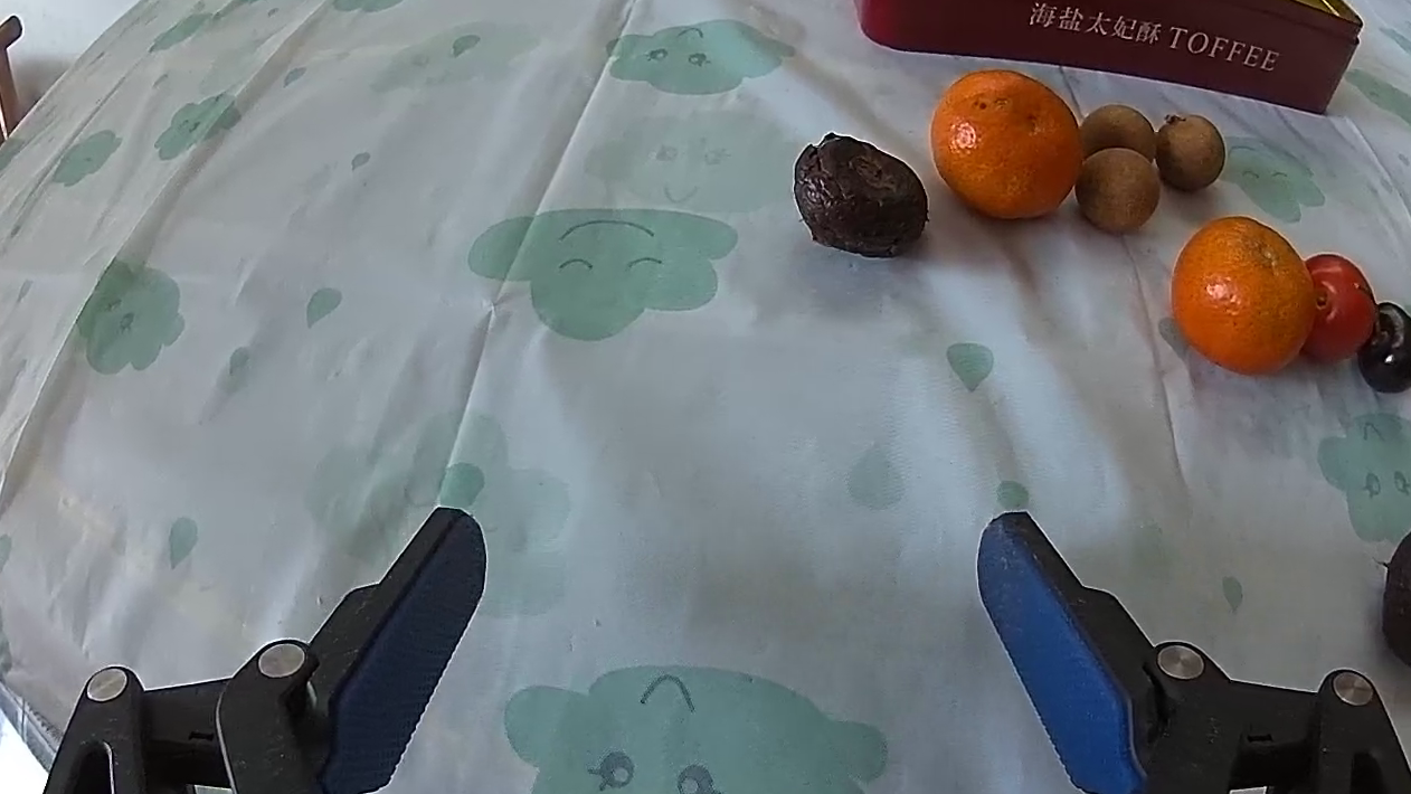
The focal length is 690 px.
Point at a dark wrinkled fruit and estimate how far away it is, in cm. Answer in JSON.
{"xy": [860, 197], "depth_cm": 15.5}
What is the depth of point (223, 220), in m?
0.196
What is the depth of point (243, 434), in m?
0.147
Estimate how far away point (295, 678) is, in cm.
6.3
